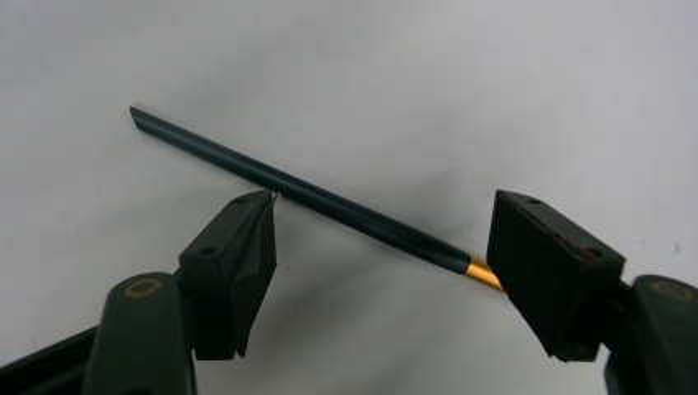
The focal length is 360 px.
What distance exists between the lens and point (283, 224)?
11.1cm

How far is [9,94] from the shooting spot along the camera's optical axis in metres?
0.09

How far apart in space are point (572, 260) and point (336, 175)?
66 mm

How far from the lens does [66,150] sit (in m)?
0.10

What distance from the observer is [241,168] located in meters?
0.10

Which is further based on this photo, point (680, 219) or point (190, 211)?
point (680, 219)

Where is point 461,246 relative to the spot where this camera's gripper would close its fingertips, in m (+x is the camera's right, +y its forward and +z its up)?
(0.028, 0.008, -0.009)

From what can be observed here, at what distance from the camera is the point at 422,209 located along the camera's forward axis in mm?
117

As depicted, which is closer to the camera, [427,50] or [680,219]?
[427,50]

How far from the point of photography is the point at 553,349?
71mm

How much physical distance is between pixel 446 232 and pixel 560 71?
65 millimetres

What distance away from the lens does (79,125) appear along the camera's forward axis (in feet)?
0.32

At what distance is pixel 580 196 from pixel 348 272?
0.09 metres

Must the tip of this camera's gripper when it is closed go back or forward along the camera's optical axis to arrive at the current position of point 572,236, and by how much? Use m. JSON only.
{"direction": "back", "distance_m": 0.041}

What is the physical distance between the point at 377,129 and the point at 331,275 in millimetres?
49

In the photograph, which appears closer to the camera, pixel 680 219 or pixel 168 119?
pixel 168 119

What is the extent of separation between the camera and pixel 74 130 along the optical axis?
98 millimetres

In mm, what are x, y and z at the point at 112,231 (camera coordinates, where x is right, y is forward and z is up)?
(-69, 104, -10)

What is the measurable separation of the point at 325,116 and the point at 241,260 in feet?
0.18

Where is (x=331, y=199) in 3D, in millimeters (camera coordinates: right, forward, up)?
(-6, 111, -1)

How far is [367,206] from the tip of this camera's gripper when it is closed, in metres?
0.006

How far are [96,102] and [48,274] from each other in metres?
0.05

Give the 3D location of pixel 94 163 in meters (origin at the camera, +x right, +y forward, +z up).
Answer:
(-0.072, 0.100, 0.010)

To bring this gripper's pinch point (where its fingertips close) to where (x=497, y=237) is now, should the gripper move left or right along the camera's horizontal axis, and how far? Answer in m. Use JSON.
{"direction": "right", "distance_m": 0.029}

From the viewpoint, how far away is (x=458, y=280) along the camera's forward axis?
4.84 inches
